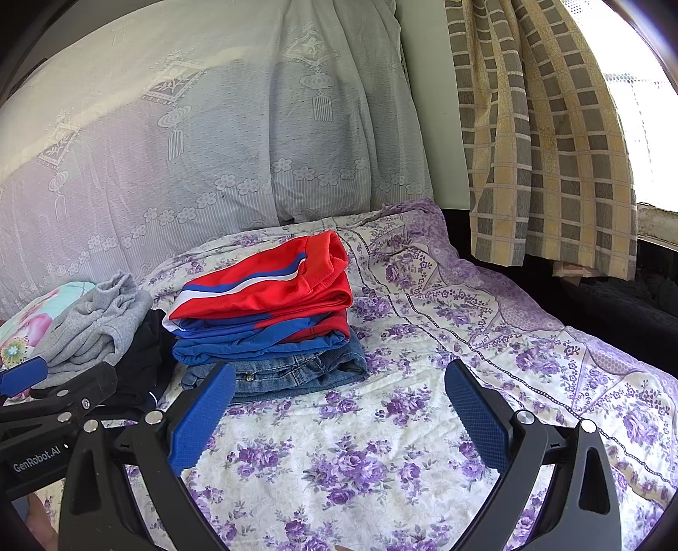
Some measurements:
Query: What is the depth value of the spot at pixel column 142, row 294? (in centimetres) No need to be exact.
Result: roughly 34 centimetres
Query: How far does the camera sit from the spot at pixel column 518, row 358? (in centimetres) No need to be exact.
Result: roughly 29 centimetres
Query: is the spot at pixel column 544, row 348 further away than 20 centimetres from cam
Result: yes
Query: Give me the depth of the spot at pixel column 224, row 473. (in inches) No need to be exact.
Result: roughly 7 inches
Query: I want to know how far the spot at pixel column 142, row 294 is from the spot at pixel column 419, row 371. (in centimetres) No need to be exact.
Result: roughly 44 centimetres
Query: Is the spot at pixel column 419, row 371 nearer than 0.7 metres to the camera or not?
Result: yes
